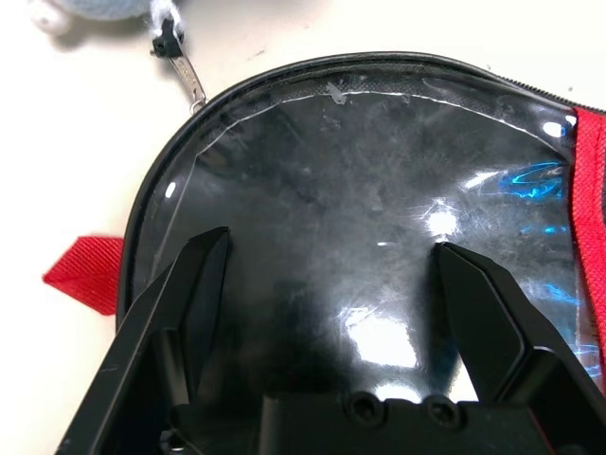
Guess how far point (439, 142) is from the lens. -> Roughly 14.0 cm
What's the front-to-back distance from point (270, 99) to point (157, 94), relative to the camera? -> Roughly 2.5 cm
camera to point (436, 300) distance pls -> Roughly 13.0 cm
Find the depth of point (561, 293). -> Roughly 13.8 cm
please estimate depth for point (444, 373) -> Roughly 12.6 cm
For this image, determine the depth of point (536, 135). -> Roughly 14.0 cm
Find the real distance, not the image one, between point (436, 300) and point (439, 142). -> Roughly 5.8 cm
